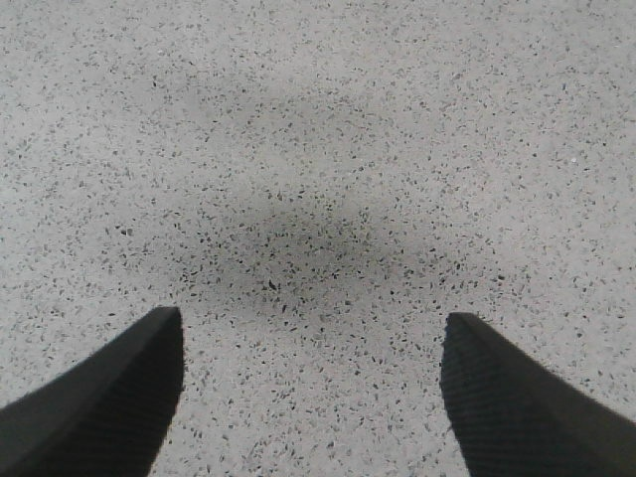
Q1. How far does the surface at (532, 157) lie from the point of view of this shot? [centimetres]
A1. About 27.7 centimeters

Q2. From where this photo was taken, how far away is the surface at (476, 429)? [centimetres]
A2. About 9.8 centimeters

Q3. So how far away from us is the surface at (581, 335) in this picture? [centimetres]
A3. About 24.6 centimeters

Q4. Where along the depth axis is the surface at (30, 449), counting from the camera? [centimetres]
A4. About 6.0 centimeters

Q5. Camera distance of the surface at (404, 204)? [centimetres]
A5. About 26.8 centimeters

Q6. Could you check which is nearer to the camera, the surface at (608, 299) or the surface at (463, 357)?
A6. The surface at (463, 357)

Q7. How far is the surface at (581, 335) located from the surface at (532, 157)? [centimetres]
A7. About 9.9 centimeters

